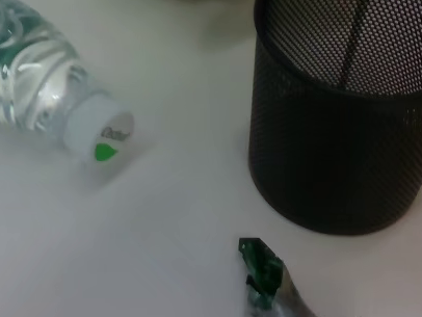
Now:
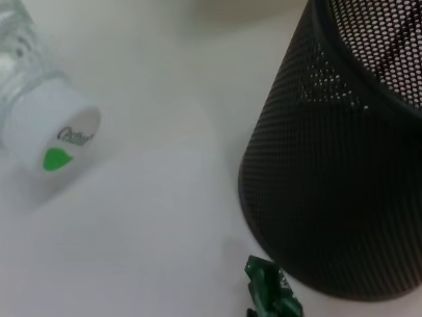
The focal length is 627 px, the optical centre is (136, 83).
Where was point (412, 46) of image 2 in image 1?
[365, 36]
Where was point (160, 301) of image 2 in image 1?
[193, 250]
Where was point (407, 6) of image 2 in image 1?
[352, 8]
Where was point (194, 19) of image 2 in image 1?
[208, 38]
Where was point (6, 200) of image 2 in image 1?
[75, 189]
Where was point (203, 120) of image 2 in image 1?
[219, 115]
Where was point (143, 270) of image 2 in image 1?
[179, 229]
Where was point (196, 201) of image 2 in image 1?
[216, 176]
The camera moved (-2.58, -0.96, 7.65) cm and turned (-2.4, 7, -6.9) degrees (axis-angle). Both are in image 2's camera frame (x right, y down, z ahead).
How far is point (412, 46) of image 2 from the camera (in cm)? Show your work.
In image 1: (365, 36)
Lens distortion: small
With the camera's turn undone = (365, 36) rotated by (2.4, -7, 6.9) degrees = (288, 34)
Shift in x = 288 − 412 = -124 px
Pixels from centre = 288 − 136 = 152 px
Depth = (focal length × move right − pixels from centre × move ahead) / shift = (627 × (-2.58) − 152 × 7.65) / (-124) = (-1617.66 − 1162.8) / (-124) = -2780.46 / (-124) = 22.4 cm
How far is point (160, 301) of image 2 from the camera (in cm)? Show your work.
In image 1: (193, 250)
Lens distortion: small
With the camera's turn undone = (193, 250) rotated by (2.4, -7, 6.9) degrees = (98, 223)
Shift in y = 223 − 301 = -78 px
Pixels from centre = 223 − 83 = 140 px
Depth = (focal length × move down − pixels from centre × move ahead) / shift = (627 × (-0.96) − 140 × 7.65) / (-78) = (-601.92 − 1071) / (-78) = -1672.92 / (-78) = 21.4 cm
